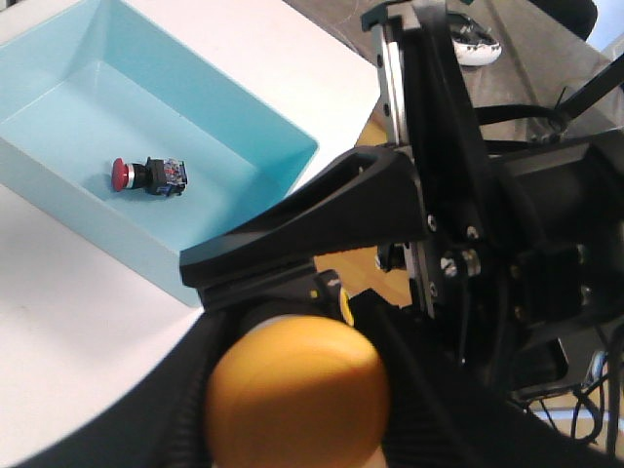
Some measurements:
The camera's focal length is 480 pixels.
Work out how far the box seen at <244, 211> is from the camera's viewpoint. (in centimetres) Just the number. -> 61.7
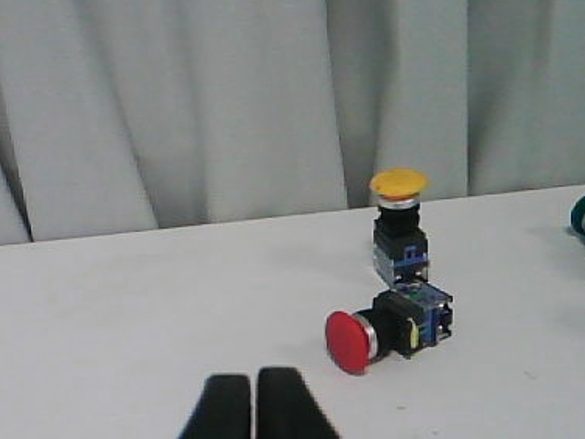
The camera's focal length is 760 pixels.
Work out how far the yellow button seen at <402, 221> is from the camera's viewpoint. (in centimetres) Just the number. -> 53.0
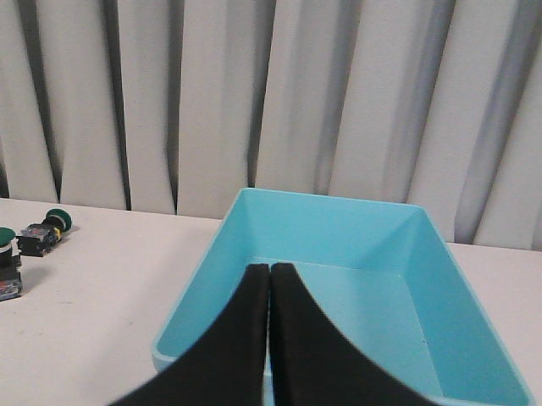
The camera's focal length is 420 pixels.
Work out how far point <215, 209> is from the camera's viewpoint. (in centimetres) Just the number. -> 69.5
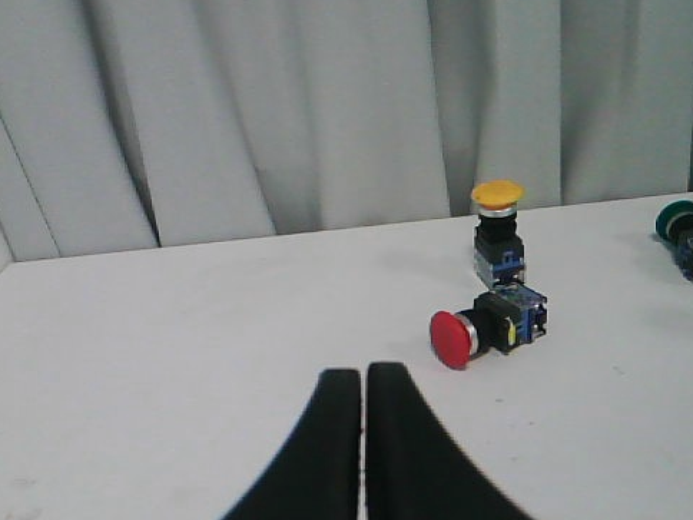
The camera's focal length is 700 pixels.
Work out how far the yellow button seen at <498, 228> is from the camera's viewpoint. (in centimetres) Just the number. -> 52.2
